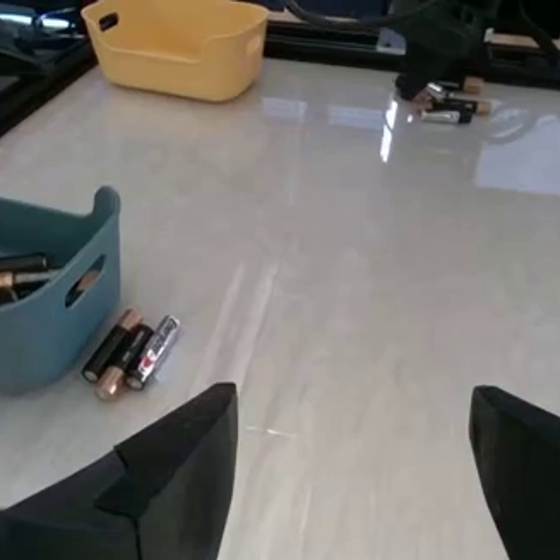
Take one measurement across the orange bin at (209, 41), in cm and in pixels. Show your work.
True size ≈ 14.3 cm
Opposite edges: (95, 50), (262, 50)
Apparent size = 262 − 95 = 167 px
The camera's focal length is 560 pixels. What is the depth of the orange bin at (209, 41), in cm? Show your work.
Depth = focal length × true size / apparent size = 560 × 14.3 / 167 = 48.0 cm
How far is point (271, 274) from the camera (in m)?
0.32
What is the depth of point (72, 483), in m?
0.07
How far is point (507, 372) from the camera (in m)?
0.27
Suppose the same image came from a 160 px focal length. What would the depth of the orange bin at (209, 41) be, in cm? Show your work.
Depth = focal length × true size / apparent size = 160 × 14.3 / 167 = 13.7 cm
